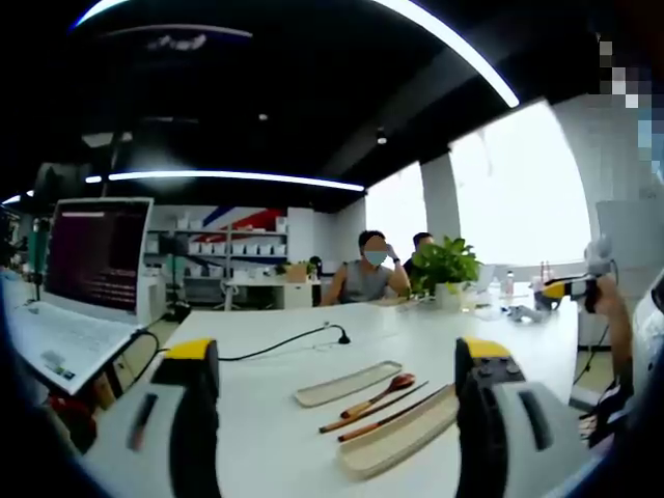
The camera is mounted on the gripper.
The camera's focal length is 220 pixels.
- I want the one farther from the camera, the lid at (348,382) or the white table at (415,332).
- The white table
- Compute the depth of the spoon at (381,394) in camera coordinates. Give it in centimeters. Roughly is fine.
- ~31 cm
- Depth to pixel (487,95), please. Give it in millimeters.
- ~1588 mm
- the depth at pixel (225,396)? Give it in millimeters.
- ~271 mm
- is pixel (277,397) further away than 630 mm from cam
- Nope
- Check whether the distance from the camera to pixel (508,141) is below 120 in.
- Yep
